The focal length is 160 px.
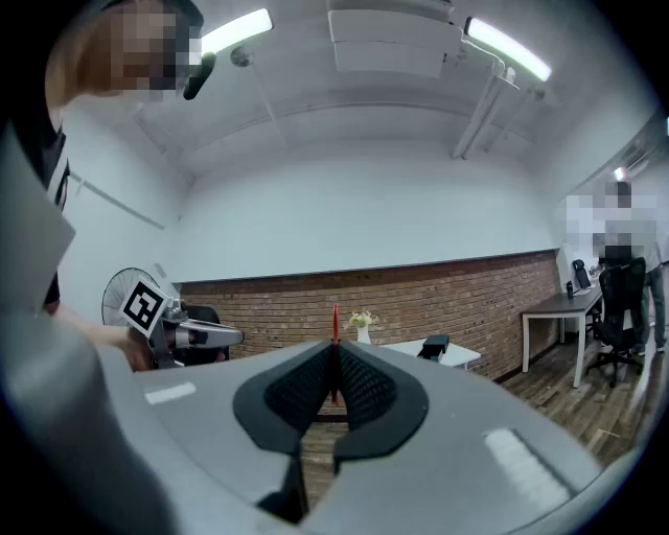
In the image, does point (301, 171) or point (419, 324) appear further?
point (301, 171)

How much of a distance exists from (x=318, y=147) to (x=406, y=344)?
243.2cm

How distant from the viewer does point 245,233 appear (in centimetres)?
155.2

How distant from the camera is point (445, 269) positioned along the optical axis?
1403mm

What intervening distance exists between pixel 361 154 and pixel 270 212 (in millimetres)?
1288

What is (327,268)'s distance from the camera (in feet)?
4.513

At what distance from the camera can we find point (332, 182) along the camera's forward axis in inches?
63.16

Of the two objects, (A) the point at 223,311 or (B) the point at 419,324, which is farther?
(A) the point at 223,311

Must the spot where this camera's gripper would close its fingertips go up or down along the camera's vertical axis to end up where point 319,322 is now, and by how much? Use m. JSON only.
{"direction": "down", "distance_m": 0.478}

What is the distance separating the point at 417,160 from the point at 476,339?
210.3 cm

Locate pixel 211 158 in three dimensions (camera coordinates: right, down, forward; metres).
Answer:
(-1.903, -1.610, 1.736)

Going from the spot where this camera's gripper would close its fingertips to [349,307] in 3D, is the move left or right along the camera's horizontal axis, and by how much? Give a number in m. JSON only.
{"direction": "right", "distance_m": 0.114}

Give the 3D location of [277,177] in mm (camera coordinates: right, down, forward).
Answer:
(-731, -1065, 1707)

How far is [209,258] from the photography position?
153.5 centimetres

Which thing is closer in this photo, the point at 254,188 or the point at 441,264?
the point at 441,264

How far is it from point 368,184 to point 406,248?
79.0 cm

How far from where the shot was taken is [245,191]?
67.27 inches

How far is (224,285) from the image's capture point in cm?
159.1

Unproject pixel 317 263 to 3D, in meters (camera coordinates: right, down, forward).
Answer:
(-0.183, -0.009, 1.393)

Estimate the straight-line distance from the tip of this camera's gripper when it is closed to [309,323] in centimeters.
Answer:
141.6

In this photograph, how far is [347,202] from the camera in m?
1.525

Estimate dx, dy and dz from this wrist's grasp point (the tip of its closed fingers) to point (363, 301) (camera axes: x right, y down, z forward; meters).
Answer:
(0.238, 0.282, 1.306)

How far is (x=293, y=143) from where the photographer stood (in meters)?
1.790

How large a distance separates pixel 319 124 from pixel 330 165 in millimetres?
619

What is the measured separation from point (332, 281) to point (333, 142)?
1.799 m
